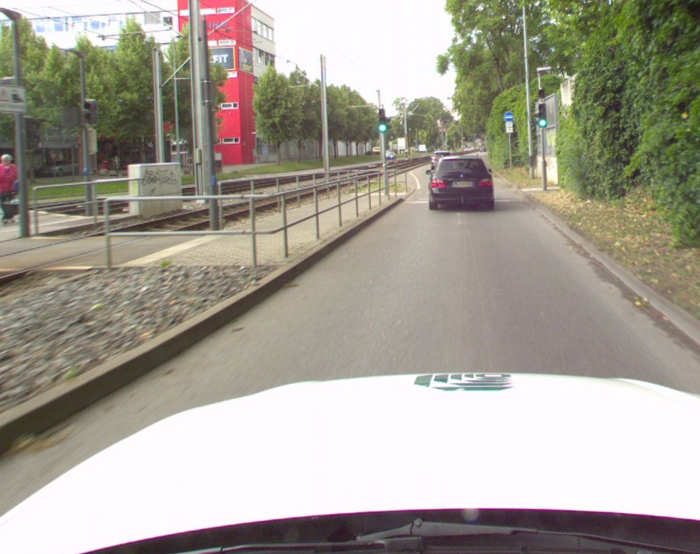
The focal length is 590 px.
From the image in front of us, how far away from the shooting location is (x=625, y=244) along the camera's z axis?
8.06m

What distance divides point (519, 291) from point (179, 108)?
4850 centimetres

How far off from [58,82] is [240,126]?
3871 centimetres

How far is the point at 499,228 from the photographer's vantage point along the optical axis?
38.7 ft

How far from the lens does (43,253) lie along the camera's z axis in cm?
1058

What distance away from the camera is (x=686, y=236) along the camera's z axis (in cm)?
698

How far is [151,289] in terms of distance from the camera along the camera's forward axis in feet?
22.3

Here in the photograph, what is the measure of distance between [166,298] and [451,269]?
11.4 ft

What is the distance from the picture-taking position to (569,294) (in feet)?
20.9

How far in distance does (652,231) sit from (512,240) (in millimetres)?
2528

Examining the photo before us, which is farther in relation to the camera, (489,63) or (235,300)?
(489,63)

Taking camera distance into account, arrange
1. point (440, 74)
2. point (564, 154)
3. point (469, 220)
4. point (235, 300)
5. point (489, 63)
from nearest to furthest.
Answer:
point (235, 300)
point (469, 220)
point (564, 154)
point (489, 63)
point (440, 74)

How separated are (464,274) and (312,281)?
1884mm

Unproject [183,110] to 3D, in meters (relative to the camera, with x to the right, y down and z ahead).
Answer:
(-13.58, -13.75, 50.64)

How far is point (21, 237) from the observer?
1239 centimetres

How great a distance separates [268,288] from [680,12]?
5763mm

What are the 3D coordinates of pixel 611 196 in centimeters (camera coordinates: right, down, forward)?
(577, -166, 1227)

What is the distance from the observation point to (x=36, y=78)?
41440 mm

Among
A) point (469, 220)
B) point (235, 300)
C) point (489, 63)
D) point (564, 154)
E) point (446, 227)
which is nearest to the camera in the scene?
point (235, 300)

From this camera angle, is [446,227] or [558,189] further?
[558,189]

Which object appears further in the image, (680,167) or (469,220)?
(469,220)

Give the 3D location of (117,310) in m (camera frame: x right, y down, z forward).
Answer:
(-2.07, 0.24, 6.10)

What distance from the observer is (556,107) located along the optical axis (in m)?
21.4
